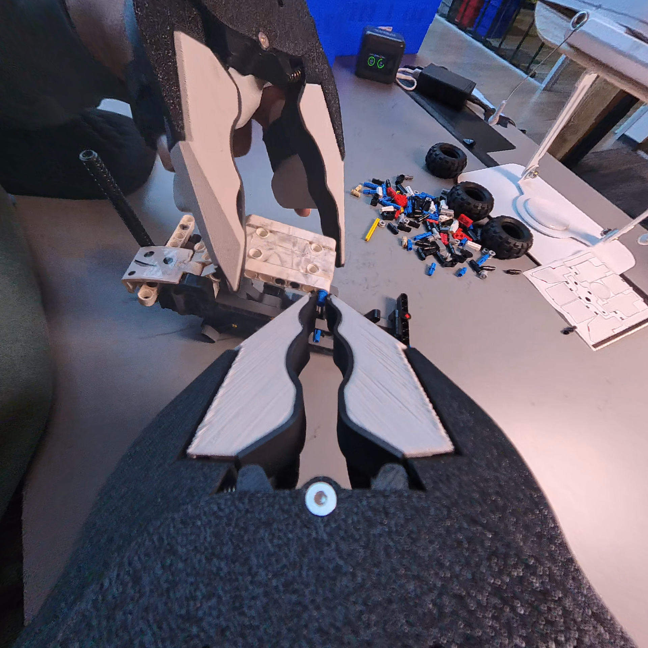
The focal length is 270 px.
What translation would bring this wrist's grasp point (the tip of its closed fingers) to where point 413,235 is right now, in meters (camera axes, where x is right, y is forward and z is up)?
(0.104, 0.164, 0.089)

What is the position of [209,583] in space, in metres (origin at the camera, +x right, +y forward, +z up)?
(-0.018, 0.042, -0.040)

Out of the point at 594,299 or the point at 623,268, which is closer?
the point at 594,299

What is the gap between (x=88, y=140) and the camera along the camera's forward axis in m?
0.26

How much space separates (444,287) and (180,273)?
9.63 inches

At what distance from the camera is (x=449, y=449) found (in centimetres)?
6.5

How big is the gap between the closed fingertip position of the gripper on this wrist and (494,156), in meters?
0.49

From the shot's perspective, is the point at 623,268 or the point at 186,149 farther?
the point at 623,268

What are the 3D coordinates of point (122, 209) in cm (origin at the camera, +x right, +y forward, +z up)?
(-11.4, 15.4, 6.5)

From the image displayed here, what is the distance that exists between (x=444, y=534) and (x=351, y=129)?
492 mm

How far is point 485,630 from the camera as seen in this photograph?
3.8cm

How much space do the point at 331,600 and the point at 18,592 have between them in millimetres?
200

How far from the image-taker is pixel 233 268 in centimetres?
13.1

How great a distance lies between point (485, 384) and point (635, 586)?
148mm

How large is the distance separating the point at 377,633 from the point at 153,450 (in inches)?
2.21

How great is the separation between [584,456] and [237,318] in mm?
293

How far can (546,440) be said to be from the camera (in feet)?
0.72

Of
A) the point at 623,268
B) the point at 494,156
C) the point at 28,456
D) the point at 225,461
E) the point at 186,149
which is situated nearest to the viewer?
the point at 225,461

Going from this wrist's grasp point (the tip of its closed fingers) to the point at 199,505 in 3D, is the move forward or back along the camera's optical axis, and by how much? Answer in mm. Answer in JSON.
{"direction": "back", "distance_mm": 102}

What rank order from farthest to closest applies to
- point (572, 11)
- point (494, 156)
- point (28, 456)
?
point (494, 156), point (572, 11), point (28, 456)

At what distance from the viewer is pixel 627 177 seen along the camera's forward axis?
7.307 feet

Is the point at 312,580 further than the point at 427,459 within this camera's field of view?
No

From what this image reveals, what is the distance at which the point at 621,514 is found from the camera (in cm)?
20.1

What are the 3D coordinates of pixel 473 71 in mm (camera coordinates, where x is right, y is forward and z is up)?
(1581, 2872, 2672)

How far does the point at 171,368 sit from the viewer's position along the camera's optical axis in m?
0.20

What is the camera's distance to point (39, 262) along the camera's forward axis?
0.21 meters

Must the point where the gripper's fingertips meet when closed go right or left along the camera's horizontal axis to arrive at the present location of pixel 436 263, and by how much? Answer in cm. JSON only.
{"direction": "right", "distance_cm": 12.4}
